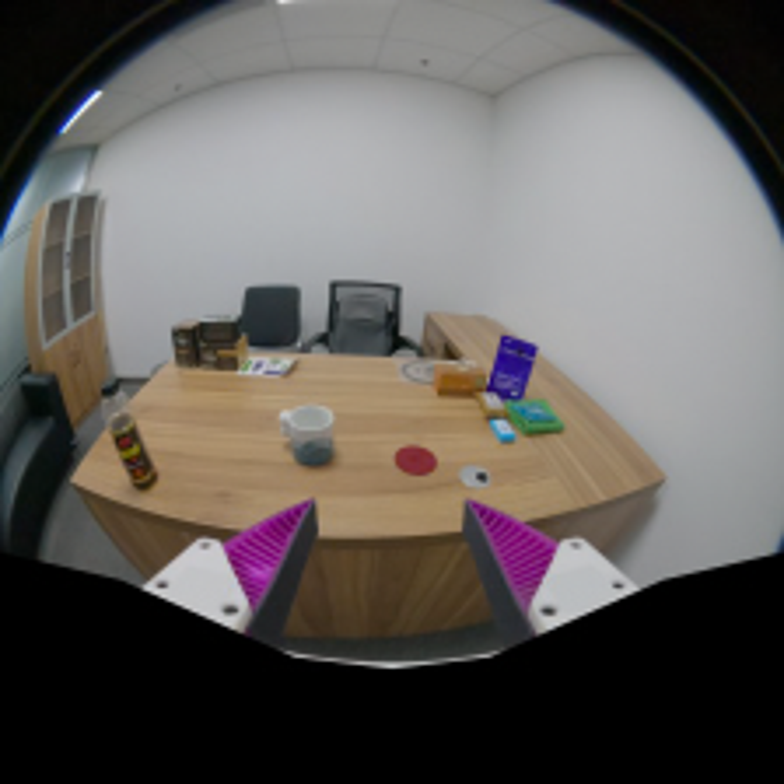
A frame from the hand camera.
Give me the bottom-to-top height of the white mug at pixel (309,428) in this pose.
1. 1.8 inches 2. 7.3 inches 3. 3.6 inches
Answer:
3
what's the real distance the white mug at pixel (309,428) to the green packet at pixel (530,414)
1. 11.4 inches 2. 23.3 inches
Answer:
2
